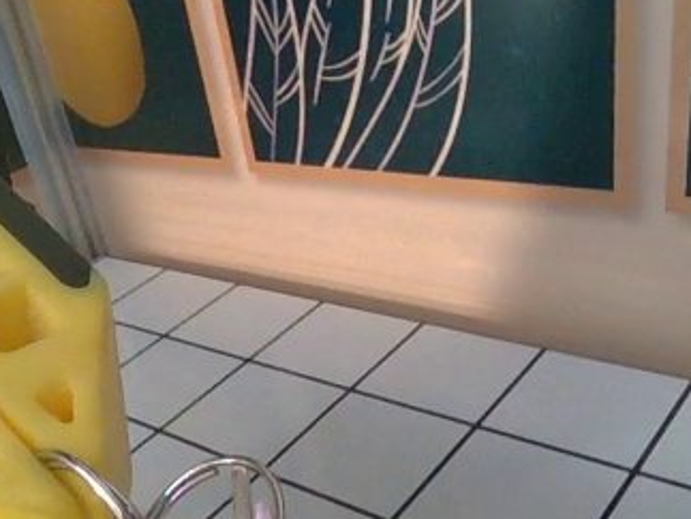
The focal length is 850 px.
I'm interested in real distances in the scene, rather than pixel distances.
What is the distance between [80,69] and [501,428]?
0.546 metres

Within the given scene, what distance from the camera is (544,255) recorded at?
0.614 metres

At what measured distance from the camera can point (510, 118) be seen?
1.927ft

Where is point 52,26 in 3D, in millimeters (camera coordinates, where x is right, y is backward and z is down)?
(-286, -826, -227)

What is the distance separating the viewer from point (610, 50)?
531mm

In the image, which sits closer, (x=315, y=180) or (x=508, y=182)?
(x=508, y=182)

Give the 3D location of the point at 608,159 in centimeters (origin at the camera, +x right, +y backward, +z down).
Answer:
(16.3, -56.0, -6.1)

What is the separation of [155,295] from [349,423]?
303 millimetres

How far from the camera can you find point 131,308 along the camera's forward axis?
77.9 cm

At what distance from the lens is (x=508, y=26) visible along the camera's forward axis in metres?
0.561

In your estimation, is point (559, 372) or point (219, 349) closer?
point (559, 372)

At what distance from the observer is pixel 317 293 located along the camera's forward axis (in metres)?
0.748

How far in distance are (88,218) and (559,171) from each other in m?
0.539

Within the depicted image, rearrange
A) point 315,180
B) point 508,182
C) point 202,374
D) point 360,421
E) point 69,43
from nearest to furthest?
point 360,421 → point 508,182 → point 202,374 → point 315,180 → point 69,43

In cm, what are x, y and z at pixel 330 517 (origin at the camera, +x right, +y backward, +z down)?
(-0.8, -48.7, 15.2)

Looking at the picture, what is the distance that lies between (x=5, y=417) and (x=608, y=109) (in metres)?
0.507

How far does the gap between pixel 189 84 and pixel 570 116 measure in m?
0.340

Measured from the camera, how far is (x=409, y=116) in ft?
2.074

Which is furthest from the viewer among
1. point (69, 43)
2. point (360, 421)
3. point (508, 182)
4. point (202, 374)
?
point (69, 43)

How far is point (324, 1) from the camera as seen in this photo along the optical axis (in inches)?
24.87

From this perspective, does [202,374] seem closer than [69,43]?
Yes

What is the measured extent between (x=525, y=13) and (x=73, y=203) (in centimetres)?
54.4

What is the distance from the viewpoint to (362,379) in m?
0.614
